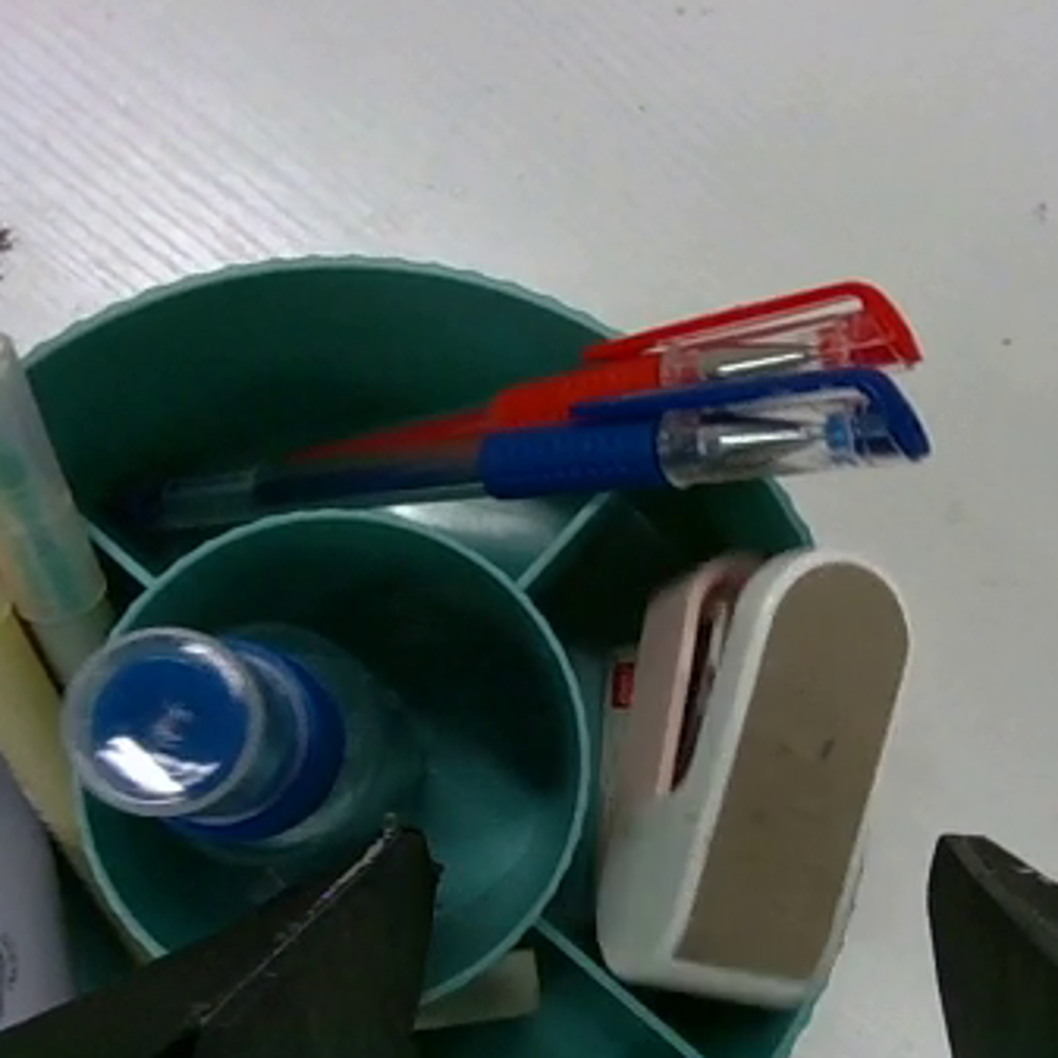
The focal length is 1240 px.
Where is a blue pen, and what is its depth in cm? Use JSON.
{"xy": [685, 444], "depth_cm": 16.8}
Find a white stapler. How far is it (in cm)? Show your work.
Pixel: (764, 755)
Edge pixels: (689, 993), (785, 555)
Size in pixels = √((785 − 689)² + (993 − 555)²) = 448 px
True size ≈ 6.3 cm
Depth = focal length × true size ÷ size in pixels = 1240 × 6.3 ÷ 448 = 17.4 cm
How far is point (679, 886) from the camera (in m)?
0.170
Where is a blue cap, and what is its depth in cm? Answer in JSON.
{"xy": [186, 726], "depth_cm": 10.9}
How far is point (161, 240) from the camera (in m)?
0.269
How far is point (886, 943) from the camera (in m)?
0.279
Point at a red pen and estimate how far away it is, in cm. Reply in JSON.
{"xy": [717, 350], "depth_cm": 17.2}
